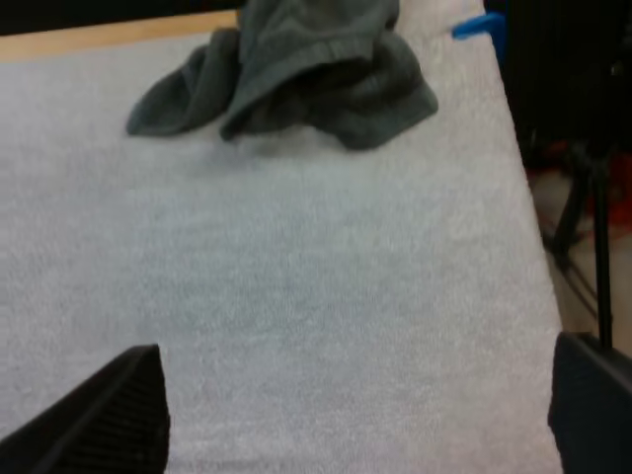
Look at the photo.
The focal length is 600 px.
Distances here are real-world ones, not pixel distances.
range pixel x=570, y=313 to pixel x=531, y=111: 43 centimeters
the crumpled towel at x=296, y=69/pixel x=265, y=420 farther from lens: the crumpled towel at x=296, y=69
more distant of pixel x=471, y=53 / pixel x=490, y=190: pixel x=471, y=53
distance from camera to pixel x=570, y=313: 120 centimeters
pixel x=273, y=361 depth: 47 centimeters
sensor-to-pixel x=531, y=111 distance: 100 centimeters
